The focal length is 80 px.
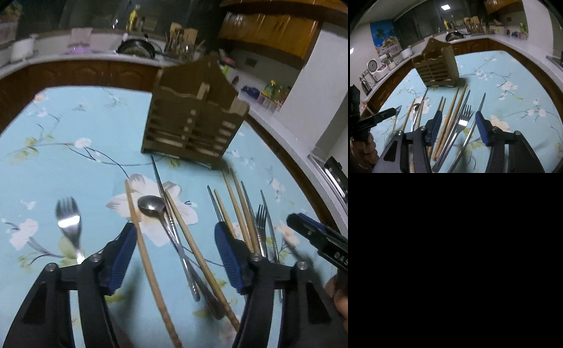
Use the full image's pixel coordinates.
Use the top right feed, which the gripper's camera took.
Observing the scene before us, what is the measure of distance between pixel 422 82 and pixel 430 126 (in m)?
0.319

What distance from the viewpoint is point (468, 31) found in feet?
4.116

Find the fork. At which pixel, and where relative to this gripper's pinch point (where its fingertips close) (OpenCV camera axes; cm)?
(460, 122), offset (0.6, 3.3, 4.3)

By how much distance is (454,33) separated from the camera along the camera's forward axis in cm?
111.2

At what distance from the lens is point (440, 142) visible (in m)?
0.145

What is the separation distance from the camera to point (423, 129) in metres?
0.072

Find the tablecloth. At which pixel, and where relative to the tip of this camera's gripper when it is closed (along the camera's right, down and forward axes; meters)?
(516, 106), offset (0.139, 0.000, 0.026)

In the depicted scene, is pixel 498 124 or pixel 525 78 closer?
pixel 498 124

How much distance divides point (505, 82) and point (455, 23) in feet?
5.953

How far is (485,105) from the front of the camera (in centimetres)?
18.7

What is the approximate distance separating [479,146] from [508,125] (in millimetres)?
72

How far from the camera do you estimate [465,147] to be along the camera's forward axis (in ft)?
0.423

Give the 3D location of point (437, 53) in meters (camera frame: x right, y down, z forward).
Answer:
(-0.071, -0.133, 0.261)

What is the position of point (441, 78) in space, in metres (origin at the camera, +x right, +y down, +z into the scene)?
(-0.053, -0.041, 0.269)

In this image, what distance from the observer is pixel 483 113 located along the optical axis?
17.3 centimetres

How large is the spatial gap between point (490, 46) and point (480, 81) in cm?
103.3

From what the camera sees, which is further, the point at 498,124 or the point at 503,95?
the point at 503,95

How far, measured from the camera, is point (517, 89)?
0.190 metres

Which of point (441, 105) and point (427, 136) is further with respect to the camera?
point (441, 105)
